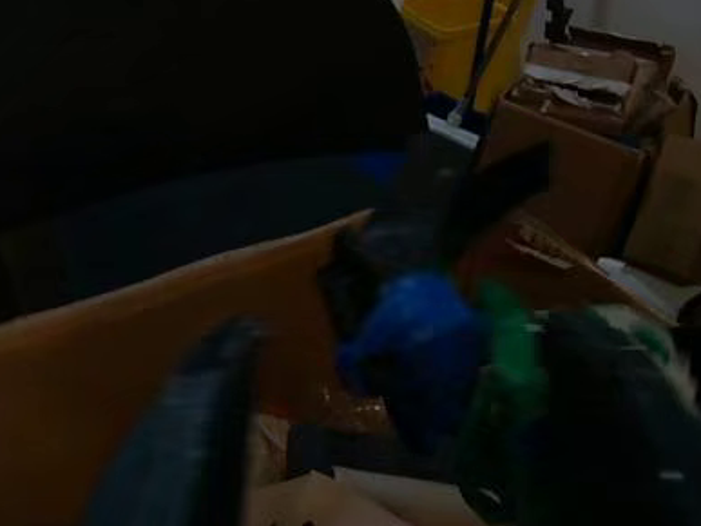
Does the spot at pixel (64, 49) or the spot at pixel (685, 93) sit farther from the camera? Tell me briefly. My answer is the spot at pixel (685, 93).
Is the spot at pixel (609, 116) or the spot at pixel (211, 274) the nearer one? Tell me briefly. The spot at pixel (211, 274) is in front.
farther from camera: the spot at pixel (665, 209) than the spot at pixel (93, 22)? yep
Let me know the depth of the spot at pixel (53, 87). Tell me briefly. About 474 mm.
